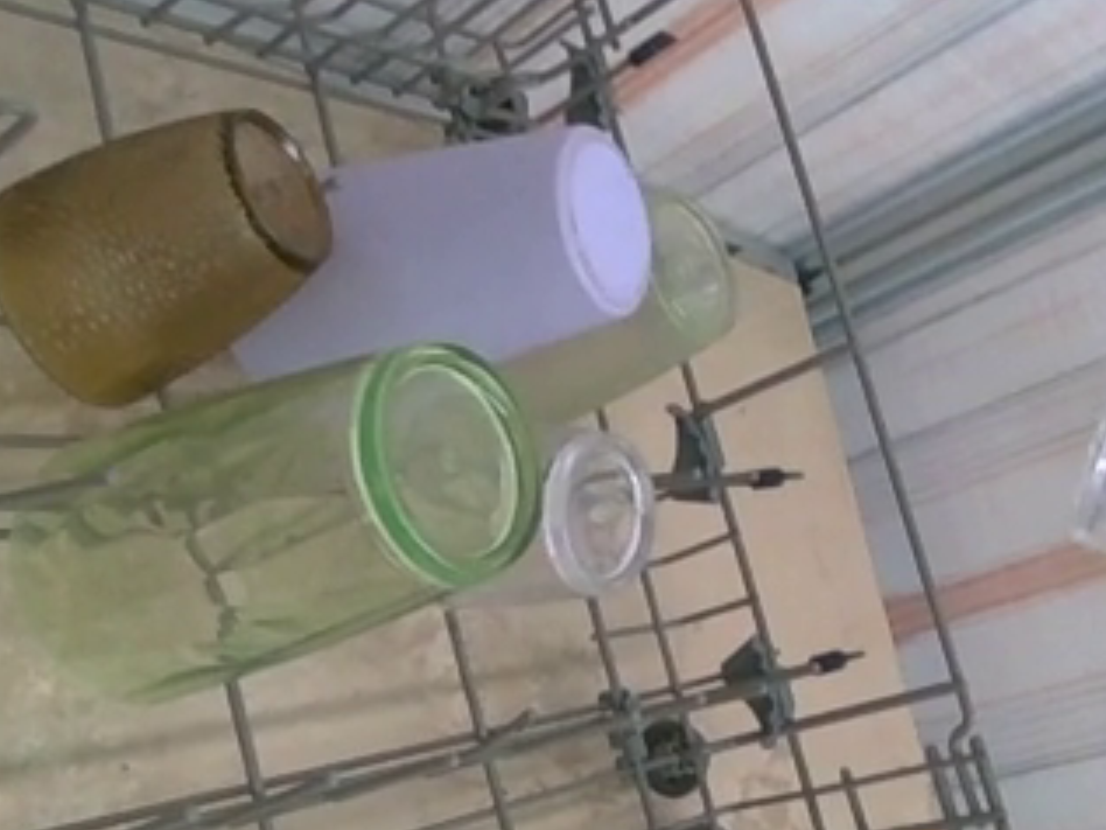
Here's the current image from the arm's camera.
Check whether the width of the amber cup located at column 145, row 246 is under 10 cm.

Yes

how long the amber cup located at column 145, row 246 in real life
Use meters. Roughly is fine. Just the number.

0.10

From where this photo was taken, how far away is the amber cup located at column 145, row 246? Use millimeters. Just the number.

372

